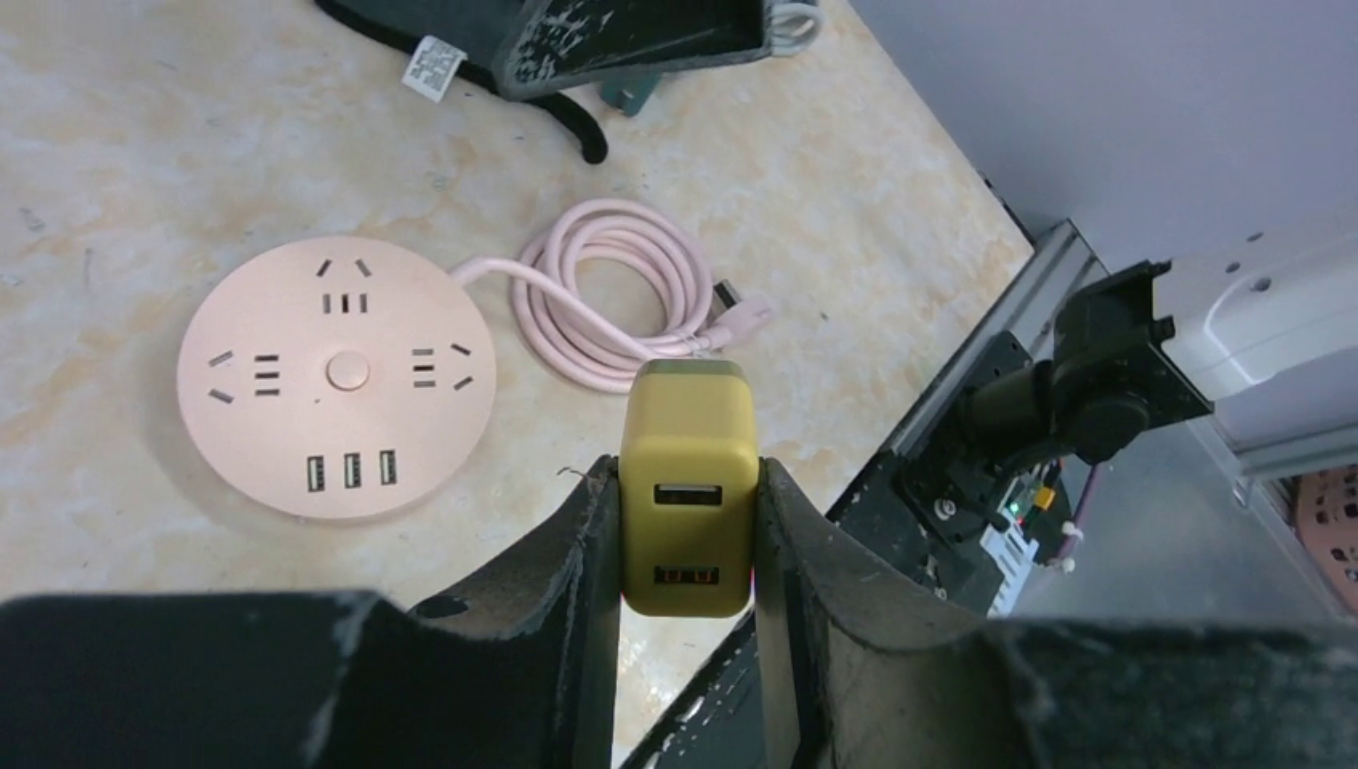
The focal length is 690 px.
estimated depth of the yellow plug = 5 in.
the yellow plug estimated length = 2 in.
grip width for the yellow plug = 1 in.
